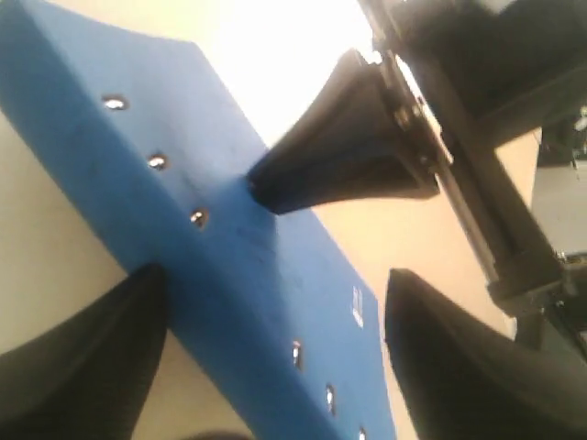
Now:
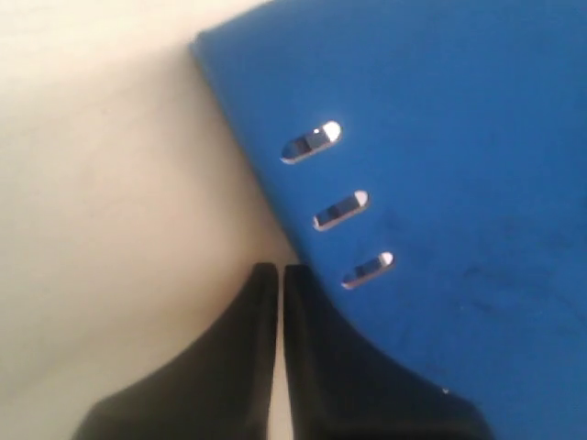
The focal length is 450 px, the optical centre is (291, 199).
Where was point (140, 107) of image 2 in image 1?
out of view
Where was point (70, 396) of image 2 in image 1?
out of view
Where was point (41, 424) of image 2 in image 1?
out of view
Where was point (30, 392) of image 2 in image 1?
out of view
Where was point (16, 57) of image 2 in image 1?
out of view
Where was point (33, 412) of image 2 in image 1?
out of view
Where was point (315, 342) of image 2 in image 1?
on the gripper
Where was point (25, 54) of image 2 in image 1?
out of view
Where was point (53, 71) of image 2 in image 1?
out of view
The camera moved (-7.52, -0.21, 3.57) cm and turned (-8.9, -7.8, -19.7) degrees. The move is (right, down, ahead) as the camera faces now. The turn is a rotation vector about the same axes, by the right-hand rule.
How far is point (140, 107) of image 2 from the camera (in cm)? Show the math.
Same point in image 1: out of view, so can't triangulate
Depth ≈ 10.6 cm
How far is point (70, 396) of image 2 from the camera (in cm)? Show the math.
Same point in image 1: out of view, so can't triangulate
Depth ≈ 9.5 cm
